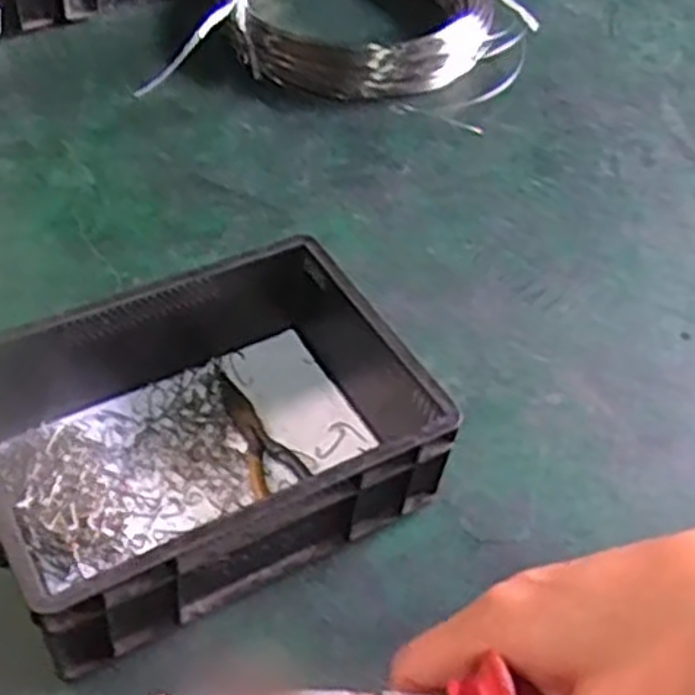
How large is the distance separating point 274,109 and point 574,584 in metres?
1.014

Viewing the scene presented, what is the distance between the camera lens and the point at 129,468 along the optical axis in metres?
0.774

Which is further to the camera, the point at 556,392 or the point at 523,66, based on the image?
the point at 523,66

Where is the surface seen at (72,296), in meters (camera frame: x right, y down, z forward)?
(-0.278, -0.052, 0.910)

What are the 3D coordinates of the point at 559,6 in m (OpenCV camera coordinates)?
(0.333, -0.535, 1.419)

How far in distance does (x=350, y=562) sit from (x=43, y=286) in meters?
0.426

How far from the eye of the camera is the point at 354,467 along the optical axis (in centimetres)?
66.6

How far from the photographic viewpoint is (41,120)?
1.107m

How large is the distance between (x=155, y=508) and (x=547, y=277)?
49.9 centimetres

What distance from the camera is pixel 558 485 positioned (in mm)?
808

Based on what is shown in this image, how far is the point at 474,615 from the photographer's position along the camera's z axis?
0.268m

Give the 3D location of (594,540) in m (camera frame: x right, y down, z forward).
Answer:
(0.207, 0.161, 0.778)

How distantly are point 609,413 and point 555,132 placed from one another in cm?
47.8

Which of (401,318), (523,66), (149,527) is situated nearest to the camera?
(149,527)

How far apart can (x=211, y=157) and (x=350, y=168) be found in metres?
0.170

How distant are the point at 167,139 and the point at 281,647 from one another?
0.664 metres

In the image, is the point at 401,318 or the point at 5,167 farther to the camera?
the point at 5,167

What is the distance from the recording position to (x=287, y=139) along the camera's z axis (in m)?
1.133

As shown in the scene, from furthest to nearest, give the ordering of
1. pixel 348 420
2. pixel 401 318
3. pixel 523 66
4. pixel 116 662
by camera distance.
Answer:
1. pixel 523 66
2. pixel 401 318
3. pixel 348 420
4. pixel 116 662

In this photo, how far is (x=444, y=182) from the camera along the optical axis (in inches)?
43.35

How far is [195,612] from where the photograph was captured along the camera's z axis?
2.249 feet

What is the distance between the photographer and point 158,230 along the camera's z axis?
1001 mm

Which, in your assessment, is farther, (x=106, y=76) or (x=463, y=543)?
(x=106, y=76)
